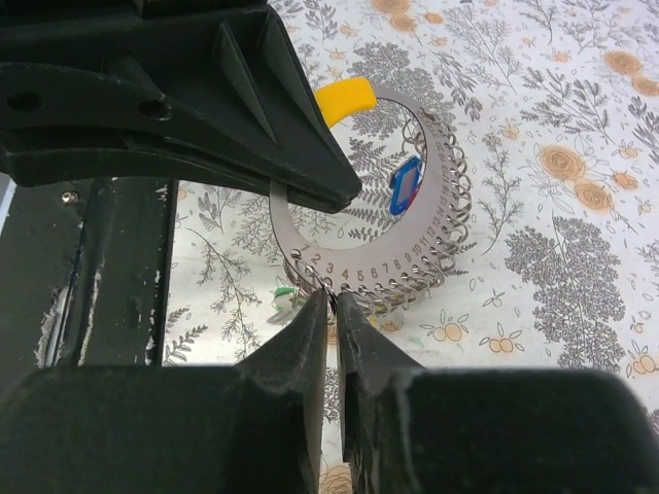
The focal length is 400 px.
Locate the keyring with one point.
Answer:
[382,271]

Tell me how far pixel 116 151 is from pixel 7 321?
211 mm

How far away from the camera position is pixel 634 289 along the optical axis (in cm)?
29.6

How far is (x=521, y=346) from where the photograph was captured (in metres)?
0.273

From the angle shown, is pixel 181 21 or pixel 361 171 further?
pixel 361 171

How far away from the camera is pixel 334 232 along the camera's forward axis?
31.4 cm

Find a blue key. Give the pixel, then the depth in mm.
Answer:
(405, 186), 224 mm

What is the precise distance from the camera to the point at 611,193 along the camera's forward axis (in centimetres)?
34.1

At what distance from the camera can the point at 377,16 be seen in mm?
458

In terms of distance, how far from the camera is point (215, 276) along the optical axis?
292mm

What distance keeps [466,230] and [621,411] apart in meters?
0.290

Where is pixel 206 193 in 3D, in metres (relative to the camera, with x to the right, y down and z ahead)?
(-0.103, -0.047, 0.329)

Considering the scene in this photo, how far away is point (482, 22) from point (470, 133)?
184mm

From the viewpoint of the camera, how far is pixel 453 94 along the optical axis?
39.7 centimetres

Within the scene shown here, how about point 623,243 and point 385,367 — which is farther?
point 623,243

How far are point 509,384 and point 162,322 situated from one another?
27.7cm

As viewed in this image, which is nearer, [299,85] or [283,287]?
[299,85]

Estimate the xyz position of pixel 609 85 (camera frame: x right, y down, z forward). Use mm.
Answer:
(284, -171, 411)

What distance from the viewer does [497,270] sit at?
30.1 cm
